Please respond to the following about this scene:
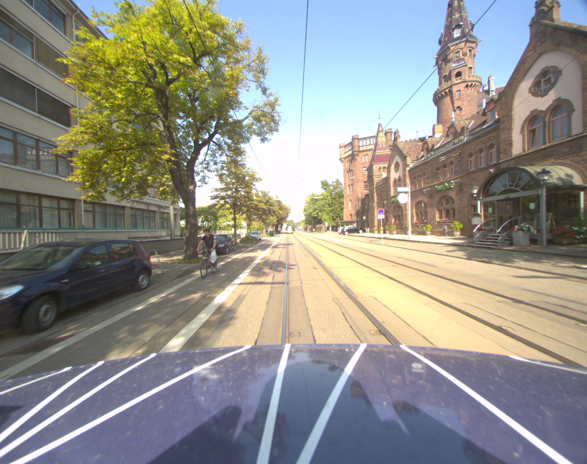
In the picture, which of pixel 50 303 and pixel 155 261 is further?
pixel 155 261

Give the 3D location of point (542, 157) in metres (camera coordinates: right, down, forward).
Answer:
(14.07, -4.20, 13.02)

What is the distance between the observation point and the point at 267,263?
10.9m

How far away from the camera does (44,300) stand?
374 centimetres

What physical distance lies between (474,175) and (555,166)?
5788 millimetres

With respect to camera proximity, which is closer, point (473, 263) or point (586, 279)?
point (586, 279)

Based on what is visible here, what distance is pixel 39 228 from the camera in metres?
16.1

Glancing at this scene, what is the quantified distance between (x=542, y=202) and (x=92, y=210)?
32323 mm

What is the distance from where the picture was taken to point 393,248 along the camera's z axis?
1759 cm

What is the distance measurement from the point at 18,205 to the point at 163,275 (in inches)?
602

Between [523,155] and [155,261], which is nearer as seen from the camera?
[155,261]

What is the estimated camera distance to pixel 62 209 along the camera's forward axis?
17747 millimetres

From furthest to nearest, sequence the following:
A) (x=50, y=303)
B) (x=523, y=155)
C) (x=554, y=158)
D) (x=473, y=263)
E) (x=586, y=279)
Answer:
(x=523, y=155) > (x=554, y=158) > (x=473, y=263) > (x=586, y=279) > (x=50, y=303)

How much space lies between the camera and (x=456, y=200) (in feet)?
66.1

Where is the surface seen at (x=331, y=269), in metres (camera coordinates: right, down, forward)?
(1.52, 1.50, 9.03)

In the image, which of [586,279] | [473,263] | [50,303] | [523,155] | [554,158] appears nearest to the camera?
[50,303]

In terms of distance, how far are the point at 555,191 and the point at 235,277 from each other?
15805mm

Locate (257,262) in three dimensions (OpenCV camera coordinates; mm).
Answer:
(-1908, 1583, 11638)

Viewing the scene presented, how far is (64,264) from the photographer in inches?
172

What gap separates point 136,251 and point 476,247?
1660cm

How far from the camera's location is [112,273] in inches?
206

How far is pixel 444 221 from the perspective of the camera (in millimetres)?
21905

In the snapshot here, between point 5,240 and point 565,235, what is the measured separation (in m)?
31.4
